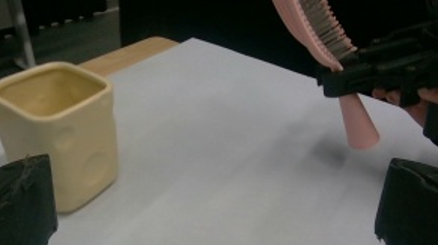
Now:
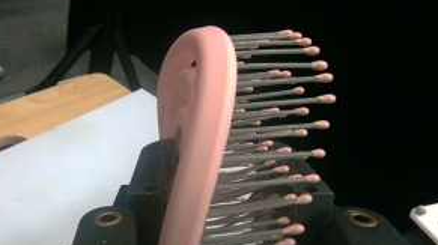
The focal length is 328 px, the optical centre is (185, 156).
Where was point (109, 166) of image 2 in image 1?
[175, 84]
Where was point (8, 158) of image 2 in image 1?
hidden
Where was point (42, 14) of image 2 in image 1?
[97, 40]
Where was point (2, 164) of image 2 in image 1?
hidden
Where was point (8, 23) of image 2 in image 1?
[71, 52]
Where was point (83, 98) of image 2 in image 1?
[145, 52]
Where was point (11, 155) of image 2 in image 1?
hidden
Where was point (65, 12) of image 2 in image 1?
[116, 35]
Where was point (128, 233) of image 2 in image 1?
on the gripper
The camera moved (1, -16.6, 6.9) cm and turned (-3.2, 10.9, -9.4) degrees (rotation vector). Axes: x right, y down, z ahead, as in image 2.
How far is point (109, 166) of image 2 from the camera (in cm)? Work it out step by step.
Same point in image 1: (175, 84)
Lens distortion: small
Corrected for the turn = (175, 84) rotated by (3.2, -10.9, 9.4) degrees = (125, 57)
Disparity in y = 57 - 166 = -109 px
Pixels from centre = 57 - 156 = -99 px
Depth = (focal length × move down - pixels from centre × move ahead) / disparity = (328 × (-16.6) - (-99) × 6.9) / (-109) = (-5444.8 - (-683.1)) / (-109) = -4761.7 / (-109) = 43.7 cm
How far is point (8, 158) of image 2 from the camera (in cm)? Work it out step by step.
Same point in image 1: hidden, so can't triangulate
Depth by eye ≈ 39.3 cm
